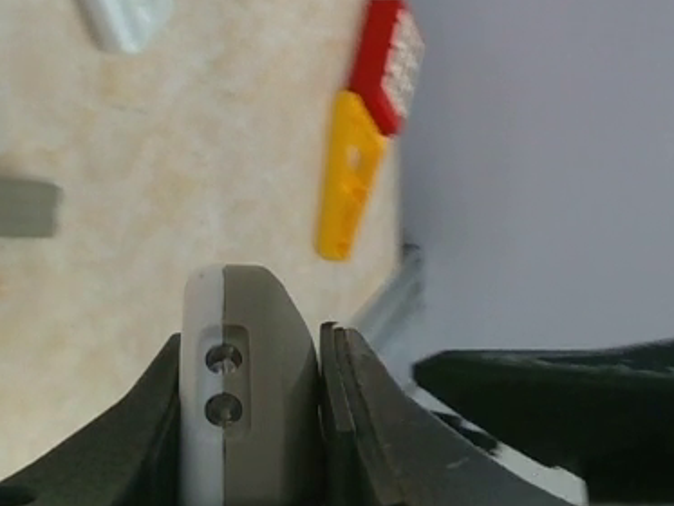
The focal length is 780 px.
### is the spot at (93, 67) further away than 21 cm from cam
Yep.

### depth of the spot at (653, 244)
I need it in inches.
31.1 in.

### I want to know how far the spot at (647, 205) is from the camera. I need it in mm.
778 mm.

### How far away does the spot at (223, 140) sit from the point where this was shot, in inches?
18.6 in.

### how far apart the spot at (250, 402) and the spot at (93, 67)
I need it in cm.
28.9 cm.

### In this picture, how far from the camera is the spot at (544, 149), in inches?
31.3 in.

